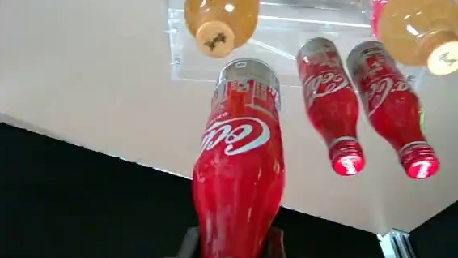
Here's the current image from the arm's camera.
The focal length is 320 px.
Q: Estimate the distance from the fingertips to the bottle @ <329, 96>. Give it in mm.
A: approx. 185 mm
Q: How big is the sideways gap from the hand to the cap @ <214, 34>, and which way (mm)?
A: left: 21 mm
Q: Fingertips to the cola @ <391, 101>: how far (mm)?
A: approx. 220 mm
